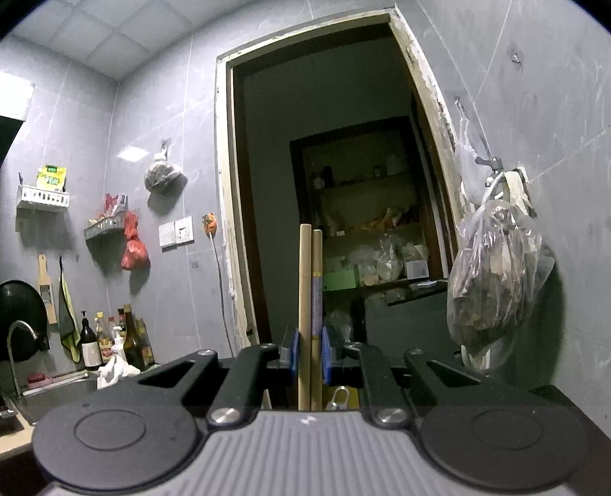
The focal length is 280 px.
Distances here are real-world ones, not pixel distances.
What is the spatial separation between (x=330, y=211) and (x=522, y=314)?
176.2 cm

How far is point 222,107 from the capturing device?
0.898 m

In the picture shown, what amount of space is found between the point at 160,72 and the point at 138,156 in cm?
47.1

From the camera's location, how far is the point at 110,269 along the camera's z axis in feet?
3.527

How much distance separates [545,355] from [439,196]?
56.72 inches

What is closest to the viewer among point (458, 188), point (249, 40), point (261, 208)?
point (458, 188)

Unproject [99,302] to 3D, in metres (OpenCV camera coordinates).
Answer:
(-0.964, 0.162, 1.029)

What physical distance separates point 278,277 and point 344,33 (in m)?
1.607

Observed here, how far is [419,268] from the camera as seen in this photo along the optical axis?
5.944ft

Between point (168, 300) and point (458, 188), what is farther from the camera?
point (168, 300)

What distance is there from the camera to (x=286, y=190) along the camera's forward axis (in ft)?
6.713

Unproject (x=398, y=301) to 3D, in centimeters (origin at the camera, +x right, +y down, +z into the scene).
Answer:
(34.8, 13.9, 108.7)

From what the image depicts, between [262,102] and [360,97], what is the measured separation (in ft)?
2.389

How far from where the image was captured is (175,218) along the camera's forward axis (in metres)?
0.942

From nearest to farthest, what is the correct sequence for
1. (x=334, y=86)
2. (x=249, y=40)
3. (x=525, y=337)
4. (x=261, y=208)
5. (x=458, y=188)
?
(x=525, y=337)
(x=458, y=188)
(x=249, y=40)
(x=334, y=86)
(x=261, y=208)

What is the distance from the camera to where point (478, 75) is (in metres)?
0.516

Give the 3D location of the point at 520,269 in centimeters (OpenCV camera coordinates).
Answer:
(34.5, 0.4, 37.3)

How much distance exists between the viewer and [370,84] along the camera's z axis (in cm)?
166.3

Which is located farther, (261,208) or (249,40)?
(261,208)

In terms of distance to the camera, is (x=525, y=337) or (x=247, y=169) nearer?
(x=525, y=337)

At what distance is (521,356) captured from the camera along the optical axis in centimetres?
55.4

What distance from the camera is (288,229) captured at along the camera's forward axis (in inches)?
80.42

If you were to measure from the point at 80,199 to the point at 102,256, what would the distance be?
0.300 m
